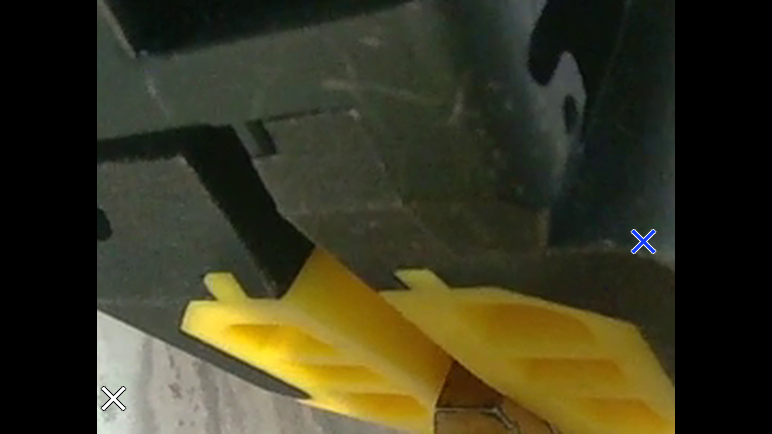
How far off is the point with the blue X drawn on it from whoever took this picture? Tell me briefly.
The point with the blue X drawn on it sits about 54 mm away.

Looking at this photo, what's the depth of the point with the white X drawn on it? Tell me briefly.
It's roughly 155 mm from the lens.

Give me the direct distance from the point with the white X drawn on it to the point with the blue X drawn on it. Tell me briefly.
It comes to 124 mm.

